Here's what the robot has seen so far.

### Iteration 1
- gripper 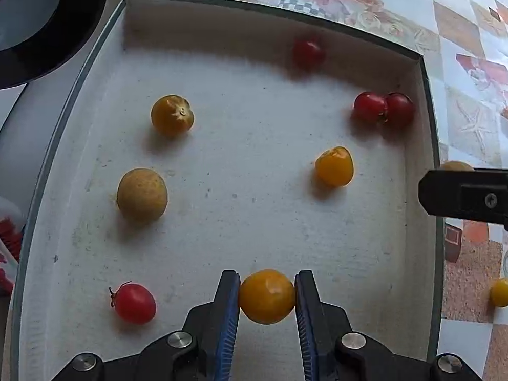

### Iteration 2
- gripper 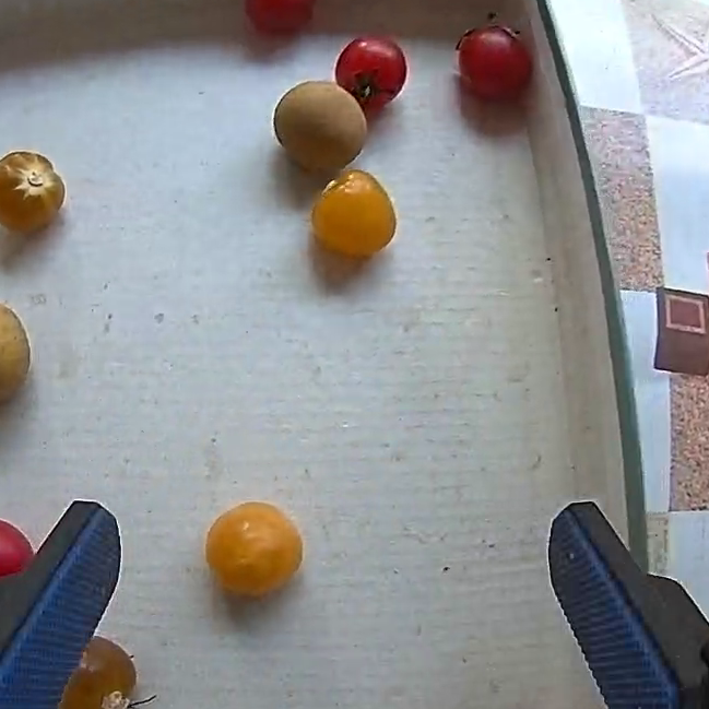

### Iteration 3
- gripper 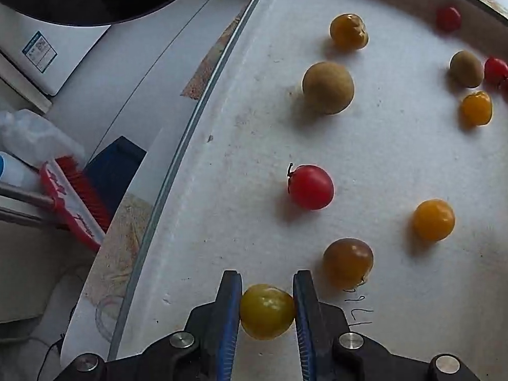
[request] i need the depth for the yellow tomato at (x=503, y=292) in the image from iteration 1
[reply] About 175 millimetres
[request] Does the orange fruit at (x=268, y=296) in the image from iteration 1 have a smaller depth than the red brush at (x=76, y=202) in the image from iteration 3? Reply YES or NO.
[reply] YES
